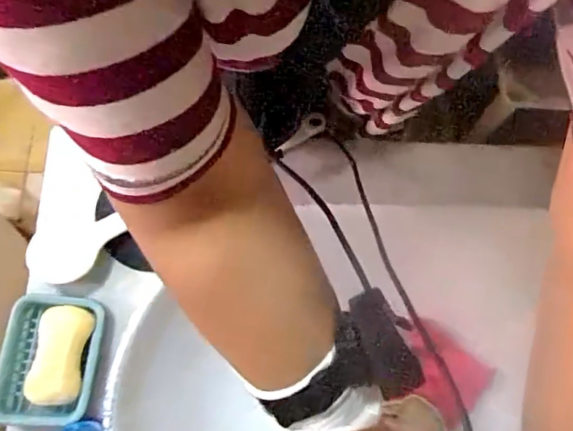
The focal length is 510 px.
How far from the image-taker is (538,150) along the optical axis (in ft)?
1.786

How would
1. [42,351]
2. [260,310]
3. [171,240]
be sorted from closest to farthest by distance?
1. [171,240]
2. [260,310]
3. [42,351]

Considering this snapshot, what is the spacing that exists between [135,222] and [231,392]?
1.056ft

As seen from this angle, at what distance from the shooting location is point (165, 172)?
0.258 meters

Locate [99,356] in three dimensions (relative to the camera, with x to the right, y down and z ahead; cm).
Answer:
(-18.4, 14.0, 52.5)

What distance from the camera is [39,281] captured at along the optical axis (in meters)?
0.538

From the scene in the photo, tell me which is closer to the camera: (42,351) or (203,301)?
(203,301)

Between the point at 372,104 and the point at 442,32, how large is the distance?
0.199m

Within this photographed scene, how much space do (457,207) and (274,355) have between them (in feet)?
1.144

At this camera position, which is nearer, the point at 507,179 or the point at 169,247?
the point at 169,247

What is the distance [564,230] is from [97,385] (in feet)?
1.480

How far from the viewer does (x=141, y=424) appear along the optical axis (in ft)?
1.603

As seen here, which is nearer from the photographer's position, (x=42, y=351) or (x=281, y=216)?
(x=281, y=216)

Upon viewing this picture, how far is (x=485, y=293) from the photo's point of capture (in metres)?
0.576

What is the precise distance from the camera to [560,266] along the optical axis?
0.810 ft

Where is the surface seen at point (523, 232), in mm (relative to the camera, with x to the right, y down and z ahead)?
(272, 20, 559)

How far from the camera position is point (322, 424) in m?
0.343

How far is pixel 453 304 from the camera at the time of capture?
1.943 feet

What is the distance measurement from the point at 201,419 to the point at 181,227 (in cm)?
30.3

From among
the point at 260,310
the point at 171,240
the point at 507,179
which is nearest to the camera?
the point at 171,240

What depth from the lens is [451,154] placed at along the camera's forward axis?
597 mm

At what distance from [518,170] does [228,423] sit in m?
0.425

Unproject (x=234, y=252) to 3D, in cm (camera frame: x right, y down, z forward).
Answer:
(-3.2, 2.3, 32.3)
